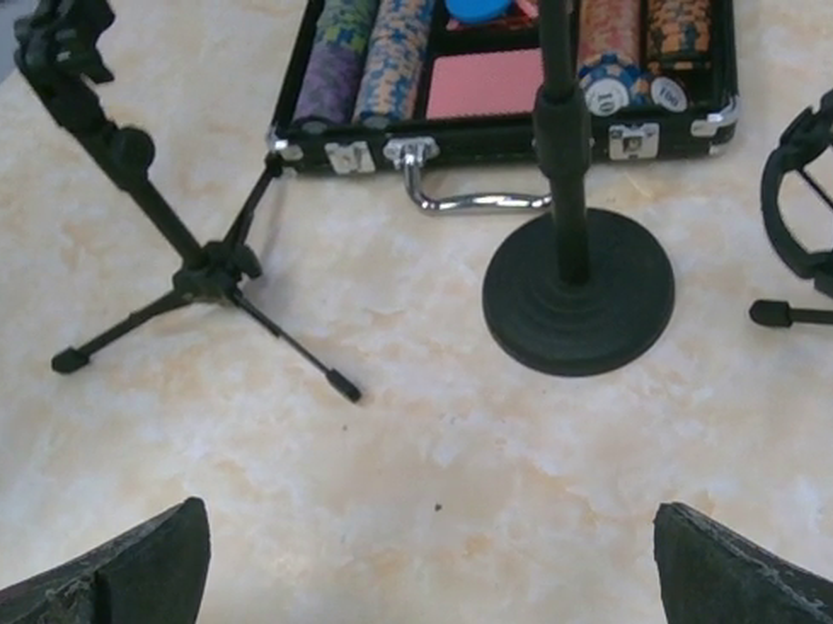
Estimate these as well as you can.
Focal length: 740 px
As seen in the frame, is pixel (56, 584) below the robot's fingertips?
Yes.
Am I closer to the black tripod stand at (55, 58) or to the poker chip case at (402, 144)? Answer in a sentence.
For the black tripod stand at (55, 58) versus the poker chip case at (402, 144), the item nearer the tool tip is the black tripod stand.
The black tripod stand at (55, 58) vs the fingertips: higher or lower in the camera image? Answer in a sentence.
In the camera image, the black tripod stand at (55, 58) appears higher than the fingertips.
